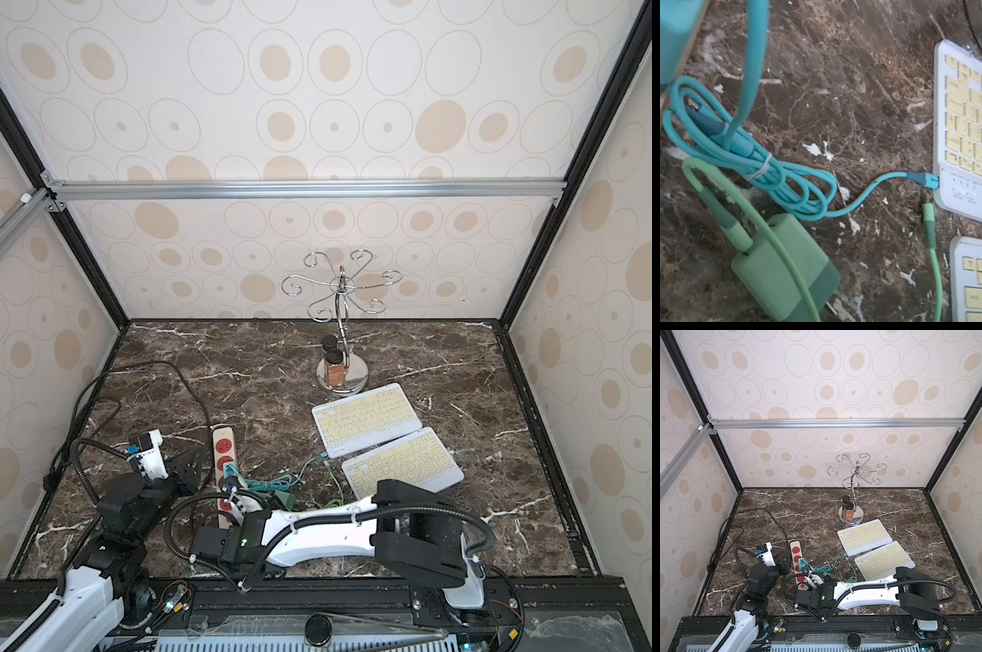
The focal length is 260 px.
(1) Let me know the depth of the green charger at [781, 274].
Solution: 126 mm.
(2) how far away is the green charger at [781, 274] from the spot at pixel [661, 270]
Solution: 62 mm.
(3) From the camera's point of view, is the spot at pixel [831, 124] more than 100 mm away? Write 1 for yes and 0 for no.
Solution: 1
